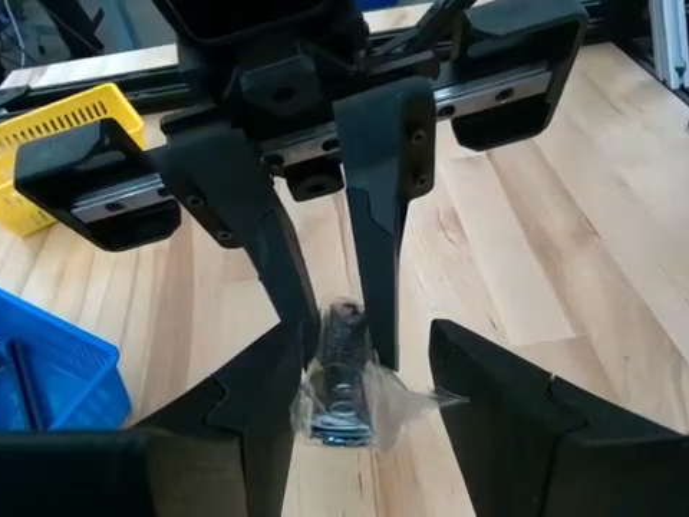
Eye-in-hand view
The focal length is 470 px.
what's the side-to-side gap from the fingers to the wrapped dark razor near (340, 376)
Measure in centimetres. Return JSON. Positive means left.
Answer: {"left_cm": 0.7}
How far should the fingers shift up or down, in the wrist frame, to be in line with the wrapped dark razor near (340, 376) (centimetres)? Return JSON. Positive means down.
Answer: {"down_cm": 0.6}
